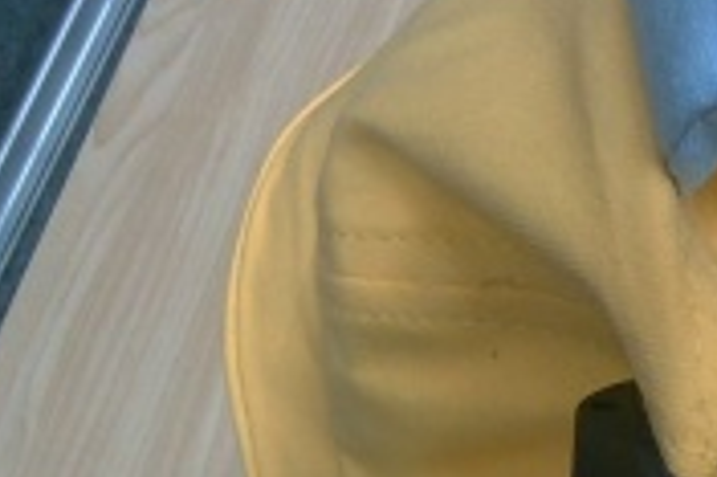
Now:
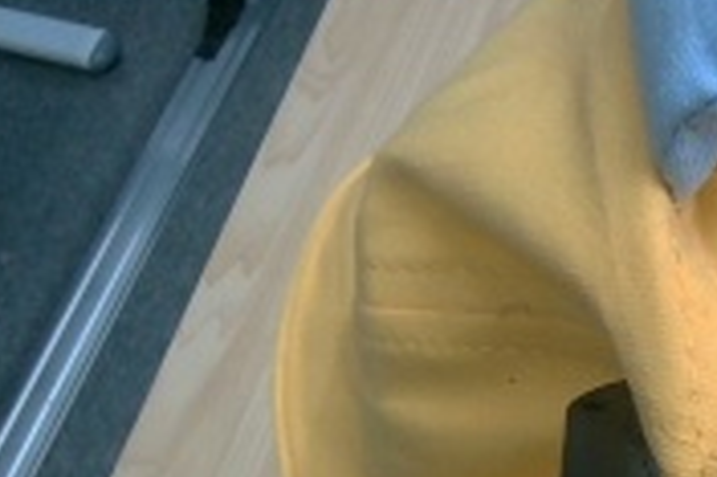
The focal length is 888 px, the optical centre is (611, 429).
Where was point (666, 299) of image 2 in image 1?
moved
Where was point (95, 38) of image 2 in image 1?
out of view
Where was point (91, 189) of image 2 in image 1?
out of view
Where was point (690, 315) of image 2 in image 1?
moved
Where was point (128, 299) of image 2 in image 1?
out of view
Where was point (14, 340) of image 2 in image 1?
out of view
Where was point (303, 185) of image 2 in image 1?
out of view
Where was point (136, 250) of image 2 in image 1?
out of view
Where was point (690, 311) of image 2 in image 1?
moved
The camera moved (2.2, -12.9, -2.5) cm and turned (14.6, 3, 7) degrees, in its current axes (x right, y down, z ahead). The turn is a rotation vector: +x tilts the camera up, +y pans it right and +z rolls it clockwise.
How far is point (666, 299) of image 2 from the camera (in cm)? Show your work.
Match in image 1: it moved, so can't triangulate
Depth by eye ≈ 9.2 cm
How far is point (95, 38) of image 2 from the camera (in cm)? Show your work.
Match in image 1: out of view, so can't triangulate
Depth by eye ≈ 132.1 cm
